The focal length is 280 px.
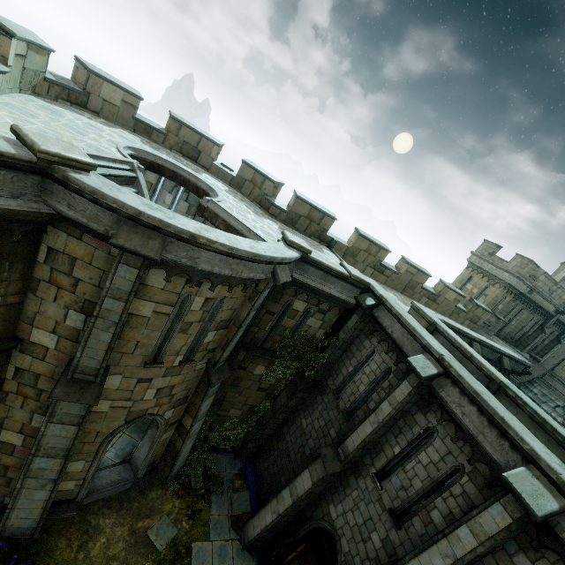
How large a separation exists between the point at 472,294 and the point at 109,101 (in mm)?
26058

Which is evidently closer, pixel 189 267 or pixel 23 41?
pixel 189 267

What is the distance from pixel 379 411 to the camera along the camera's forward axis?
29.1 ft

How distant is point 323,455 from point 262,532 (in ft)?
13.0

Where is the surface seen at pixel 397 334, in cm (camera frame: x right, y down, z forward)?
(392, 176, 960)

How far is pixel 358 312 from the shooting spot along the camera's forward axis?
1117cm

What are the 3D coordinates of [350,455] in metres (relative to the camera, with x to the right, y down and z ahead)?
(2.19, 5.62, 9.15)

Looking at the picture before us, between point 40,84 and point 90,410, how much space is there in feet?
31.7

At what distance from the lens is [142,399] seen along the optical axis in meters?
8.47

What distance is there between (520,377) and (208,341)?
65.9ft

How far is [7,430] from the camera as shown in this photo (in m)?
7.65

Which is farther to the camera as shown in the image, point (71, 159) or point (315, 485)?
point (315, 485)

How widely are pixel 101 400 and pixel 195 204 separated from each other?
9.85 m

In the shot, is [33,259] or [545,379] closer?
[33,259]

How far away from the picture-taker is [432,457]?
759 cm

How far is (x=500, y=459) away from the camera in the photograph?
6.20 m

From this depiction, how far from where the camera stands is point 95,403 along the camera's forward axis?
7051mm

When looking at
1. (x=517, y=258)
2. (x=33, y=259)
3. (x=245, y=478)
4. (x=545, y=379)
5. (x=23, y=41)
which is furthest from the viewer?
(x=517, y=258)

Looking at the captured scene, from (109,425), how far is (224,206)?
305 inches

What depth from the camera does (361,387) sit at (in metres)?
10.3

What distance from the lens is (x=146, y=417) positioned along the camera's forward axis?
29.6 feet

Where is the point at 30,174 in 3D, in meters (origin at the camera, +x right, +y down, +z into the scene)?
(-4.41, -1.89, 4.94)

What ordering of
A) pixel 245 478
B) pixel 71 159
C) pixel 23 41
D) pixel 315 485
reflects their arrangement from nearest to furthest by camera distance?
1. pixel 71 159
2. pixel 23 41
3. pixel 315 485
4. pixel 245 478
